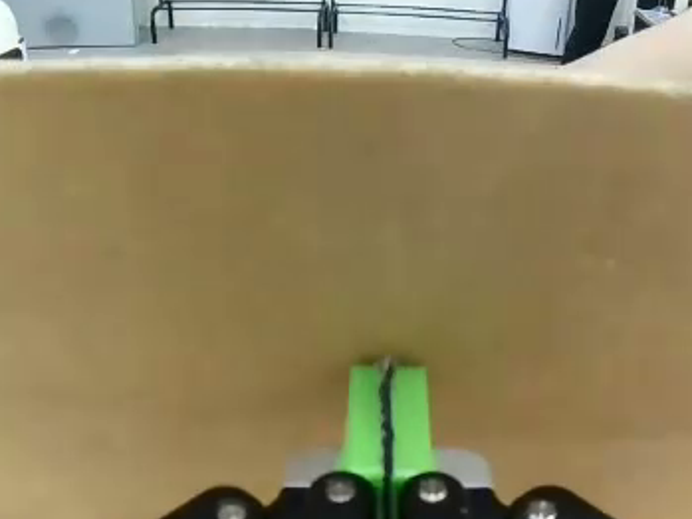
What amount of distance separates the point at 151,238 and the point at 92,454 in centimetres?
10.9

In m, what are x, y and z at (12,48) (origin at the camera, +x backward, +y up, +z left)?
(-0.687, 0.225, 0.363)

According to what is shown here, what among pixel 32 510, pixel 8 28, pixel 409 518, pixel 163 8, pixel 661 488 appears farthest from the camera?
pixel 163 8

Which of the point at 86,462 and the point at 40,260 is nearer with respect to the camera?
the point at 40,260

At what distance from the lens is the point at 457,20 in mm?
3913

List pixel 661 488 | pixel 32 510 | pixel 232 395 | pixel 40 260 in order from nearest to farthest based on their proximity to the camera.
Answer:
pixel 40 260 < pixel 232 395 < pixel 661 488 < pixel 32 510

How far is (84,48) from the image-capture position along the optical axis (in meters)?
3.82

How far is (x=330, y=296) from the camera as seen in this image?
0.14m

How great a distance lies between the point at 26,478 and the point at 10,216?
0.13 m

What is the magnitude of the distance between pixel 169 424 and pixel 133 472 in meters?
0.04

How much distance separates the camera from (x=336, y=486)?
119 millimetres

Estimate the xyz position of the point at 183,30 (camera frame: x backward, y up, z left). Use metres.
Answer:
(-4.043, 1.372, 0.986)

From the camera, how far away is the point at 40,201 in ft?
0.42

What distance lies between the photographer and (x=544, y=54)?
3.75m

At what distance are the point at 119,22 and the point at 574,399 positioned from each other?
4.05 meters

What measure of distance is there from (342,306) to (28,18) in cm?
429.5

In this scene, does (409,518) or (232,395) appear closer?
(409,518)

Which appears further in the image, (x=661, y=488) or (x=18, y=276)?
(x=661, y=488)

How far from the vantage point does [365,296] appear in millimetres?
140

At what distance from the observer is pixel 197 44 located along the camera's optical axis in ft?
12.59

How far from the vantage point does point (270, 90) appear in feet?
0.35

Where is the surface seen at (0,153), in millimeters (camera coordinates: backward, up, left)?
(-120, 19, 64)

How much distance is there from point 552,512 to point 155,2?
14.152ft
